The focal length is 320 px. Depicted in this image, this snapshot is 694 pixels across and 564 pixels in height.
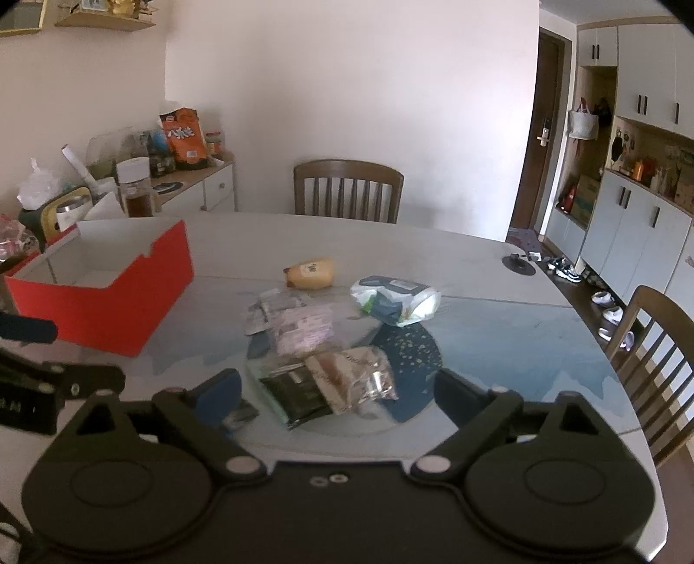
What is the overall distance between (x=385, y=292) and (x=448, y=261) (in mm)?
252

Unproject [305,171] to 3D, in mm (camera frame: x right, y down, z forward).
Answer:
(-137, -508, 1252)

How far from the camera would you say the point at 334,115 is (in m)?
1.166

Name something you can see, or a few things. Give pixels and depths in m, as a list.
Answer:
- black flat packet (299, 391): 0.304 m
- crumpled silver-brown wrapper (356, 373): 0.315 m

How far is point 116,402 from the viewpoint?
7.0 centimetres

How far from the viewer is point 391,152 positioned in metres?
1.237

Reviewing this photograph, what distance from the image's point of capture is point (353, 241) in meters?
0.658

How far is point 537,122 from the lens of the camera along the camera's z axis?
228.5 centimetres

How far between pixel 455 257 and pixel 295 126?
0.940 meters

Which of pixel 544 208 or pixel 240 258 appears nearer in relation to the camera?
pixel 240 258

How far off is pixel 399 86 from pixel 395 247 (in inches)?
33.75

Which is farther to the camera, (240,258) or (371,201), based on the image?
(371,201)

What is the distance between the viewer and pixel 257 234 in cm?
66.6

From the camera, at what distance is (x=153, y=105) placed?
3.425ft

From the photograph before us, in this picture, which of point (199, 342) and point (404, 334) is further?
point (404, 334)

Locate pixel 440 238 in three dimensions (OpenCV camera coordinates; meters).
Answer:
(0.232, -0.130, 0.704)

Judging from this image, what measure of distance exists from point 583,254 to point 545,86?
161.2cm

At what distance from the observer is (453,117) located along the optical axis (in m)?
1.123
